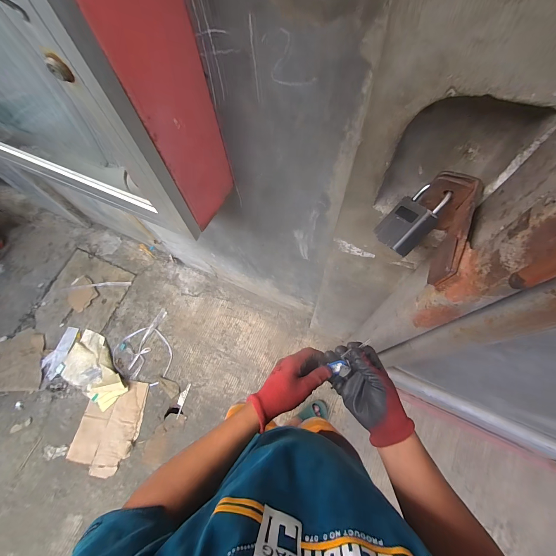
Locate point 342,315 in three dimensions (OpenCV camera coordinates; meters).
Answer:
(0.245, 0.142, 1.012)

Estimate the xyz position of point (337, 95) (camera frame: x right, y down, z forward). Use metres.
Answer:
(0.083, -0.253, 0.370)

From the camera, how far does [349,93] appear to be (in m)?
0.362

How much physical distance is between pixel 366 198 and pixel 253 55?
0.864 feet

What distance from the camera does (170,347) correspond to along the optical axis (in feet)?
4.969

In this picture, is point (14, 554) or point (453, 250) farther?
point (14, 554)

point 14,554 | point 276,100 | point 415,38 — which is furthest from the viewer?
point 14,554

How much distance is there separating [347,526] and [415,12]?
486 millimetres

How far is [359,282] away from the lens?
2.374 ft

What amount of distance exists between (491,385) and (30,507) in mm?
2018

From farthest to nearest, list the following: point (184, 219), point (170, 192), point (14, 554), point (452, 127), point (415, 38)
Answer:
1. point (14, 554)
2. point (184, 219)
3. point (170, 192)
4. point (452, 127)
5. point (415, 38)

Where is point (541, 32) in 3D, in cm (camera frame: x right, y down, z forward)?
(20.5, -19.1, 20.7)

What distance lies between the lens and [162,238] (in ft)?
4.662

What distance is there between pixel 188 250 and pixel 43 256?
3.820ft

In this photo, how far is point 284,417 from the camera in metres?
1.377

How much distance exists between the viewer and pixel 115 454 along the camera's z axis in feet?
4.375

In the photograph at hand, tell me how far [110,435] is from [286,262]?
1.286 m

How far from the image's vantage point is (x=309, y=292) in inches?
43.11

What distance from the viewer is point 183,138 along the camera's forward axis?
44.2 cm

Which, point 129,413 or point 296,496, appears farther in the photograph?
point 129,413

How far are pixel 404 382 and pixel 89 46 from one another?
1.110 metres

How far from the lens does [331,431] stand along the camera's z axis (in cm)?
74.6

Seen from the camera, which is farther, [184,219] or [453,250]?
[184,219]
